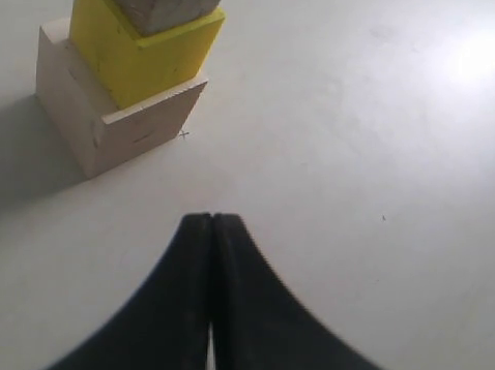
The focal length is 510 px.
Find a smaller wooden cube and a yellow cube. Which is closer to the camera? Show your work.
Smaller wooden cube: pixel (104, 134), depth ≈ 30.5 cm
Yellow cube: pixel (138, 66), depth ≈ 27.0 cm
Depths: 27.0 < 30.5
Answer: yellow cube
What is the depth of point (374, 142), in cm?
46.4
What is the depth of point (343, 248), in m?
0.396
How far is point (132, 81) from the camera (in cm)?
28.0
